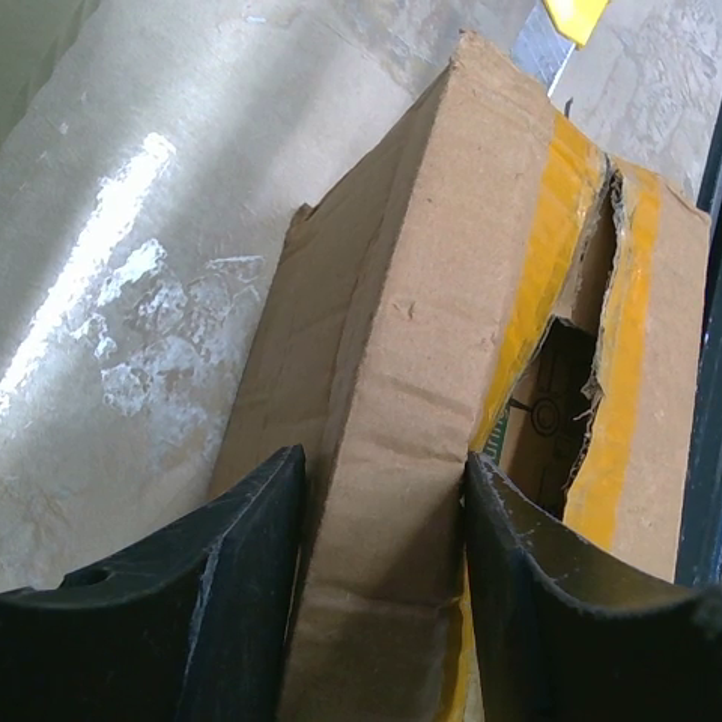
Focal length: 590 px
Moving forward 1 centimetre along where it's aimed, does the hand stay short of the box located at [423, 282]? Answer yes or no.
Yes.
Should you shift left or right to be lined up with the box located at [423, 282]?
right
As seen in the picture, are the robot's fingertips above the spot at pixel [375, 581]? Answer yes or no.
Yes.
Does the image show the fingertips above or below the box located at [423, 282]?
Below.
